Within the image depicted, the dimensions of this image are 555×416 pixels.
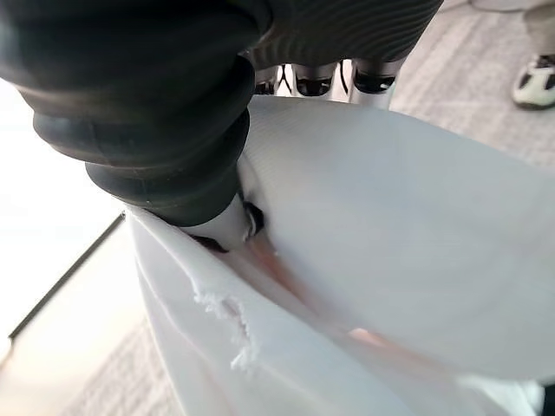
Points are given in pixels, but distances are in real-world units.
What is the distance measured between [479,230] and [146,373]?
872 millimetres

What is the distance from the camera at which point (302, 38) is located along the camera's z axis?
0.222 ft

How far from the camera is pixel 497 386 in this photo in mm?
100

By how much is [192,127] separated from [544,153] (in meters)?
0.646

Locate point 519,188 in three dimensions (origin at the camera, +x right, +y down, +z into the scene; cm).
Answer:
(8.9, -1.1, 9.5)

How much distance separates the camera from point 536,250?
3.83 inches

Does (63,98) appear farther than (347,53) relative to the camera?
No

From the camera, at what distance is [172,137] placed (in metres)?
0.055

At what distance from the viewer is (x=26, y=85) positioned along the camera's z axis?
43 millimetres

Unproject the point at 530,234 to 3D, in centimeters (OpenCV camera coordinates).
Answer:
(9.5, 0.5, 9.7)

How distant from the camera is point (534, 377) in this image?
0.092 meters

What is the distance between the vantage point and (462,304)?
99 mm

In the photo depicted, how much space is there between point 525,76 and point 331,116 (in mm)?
685

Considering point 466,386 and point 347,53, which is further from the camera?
point 466,386

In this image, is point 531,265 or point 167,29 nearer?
point 167,29

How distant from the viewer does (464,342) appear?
98 mm

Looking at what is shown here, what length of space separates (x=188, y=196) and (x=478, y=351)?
114 mm
